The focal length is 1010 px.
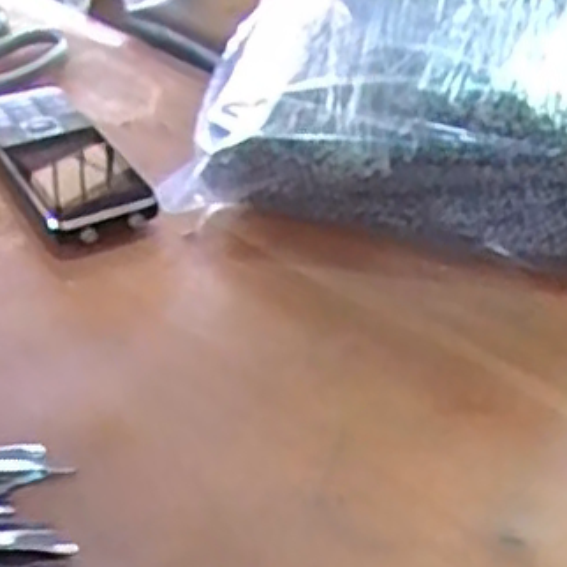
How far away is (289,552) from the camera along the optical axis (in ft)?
1.08

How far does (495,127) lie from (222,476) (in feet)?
0.62

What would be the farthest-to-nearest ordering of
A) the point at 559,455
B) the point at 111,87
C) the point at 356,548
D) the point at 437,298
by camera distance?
the point at 111,87
the point at 437,298
the point at 559,455
the point at 356,548

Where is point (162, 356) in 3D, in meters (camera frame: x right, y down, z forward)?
(-0.047, 0.028, 0.394)

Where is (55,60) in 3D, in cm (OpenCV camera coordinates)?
(-13.1, -12.8, 58.4)

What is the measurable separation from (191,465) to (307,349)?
0.248 ft

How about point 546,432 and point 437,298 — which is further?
point 437,298

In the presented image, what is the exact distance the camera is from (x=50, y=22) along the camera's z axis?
607 millimetres

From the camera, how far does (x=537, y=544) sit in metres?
0.34

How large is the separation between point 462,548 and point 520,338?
0.12 meters

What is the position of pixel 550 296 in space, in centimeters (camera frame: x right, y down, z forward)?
(11.9, 0.6, 44.9)

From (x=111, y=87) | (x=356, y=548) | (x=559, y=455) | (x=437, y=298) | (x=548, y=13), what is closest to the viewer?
(x=356, y=548)

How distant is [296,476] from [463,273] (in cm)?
14.7

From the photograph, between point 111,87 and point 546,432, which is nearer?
point 546,432

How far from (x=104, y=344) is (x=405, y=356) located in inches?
4.75

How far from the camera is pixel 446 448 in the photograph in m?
0.37

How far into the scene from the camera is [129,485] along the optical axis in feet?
1.15

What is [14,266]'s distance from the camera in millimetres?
442

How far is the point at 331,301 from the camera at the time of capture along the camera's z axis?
0.44m

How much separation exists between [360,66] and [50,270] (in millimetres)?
167

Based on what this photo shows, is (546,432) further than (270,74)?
No

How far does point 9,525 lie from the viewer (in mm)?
326

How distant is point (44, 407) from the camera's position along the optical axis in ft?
1.21
